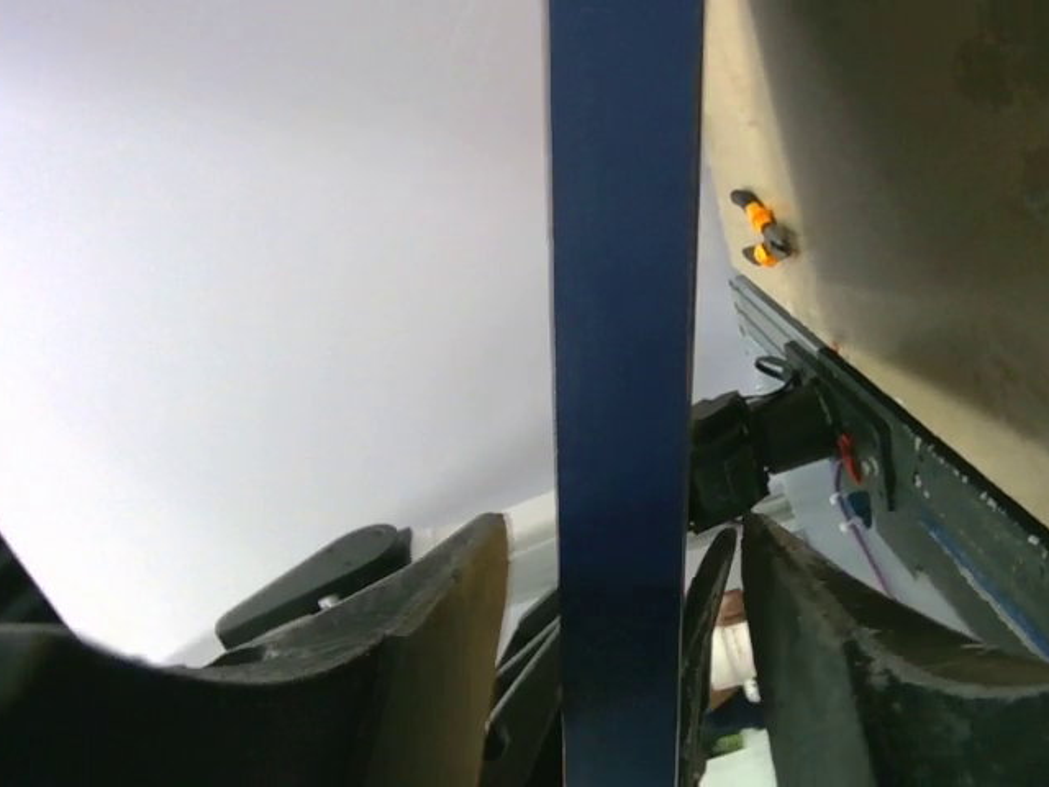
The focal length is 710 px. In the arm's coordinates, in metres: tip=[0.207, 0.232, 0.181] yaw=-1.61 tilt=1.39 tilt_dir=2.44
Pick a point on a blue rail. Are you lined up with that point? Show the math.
Blue rail: pixel (622, 328)
Where the gripper would land if it went straight down: right of the picture
Error right in the picture ≈ -0.041 m
Error up in the picture ≈ 0.046 m
Picture right, in the arm's axes = (cos(yaw), sin(yaw)) = (cos(-1.61), sin(-1.61)) = (-0.039, -0.999)
Picture up, in the arm's axes = (-sin(yaw), cos(yaw)) = (0.999, -0.039)
Move = error right × picture right + error up × picture up = -0.041 × (-0.039, -0.999) + 0.046 × (0.999, -0.039) = (0.048, 0.039) m
Goal = tip + move = (0.207, 0.232) + (0.048, 0.039) = (0.255, 0.271) m
Distance to move = √(0.048² + 0.039²) = 0.062 m
Lined up (within 0.02 m)? 0.062 ≥ 0.02, so no
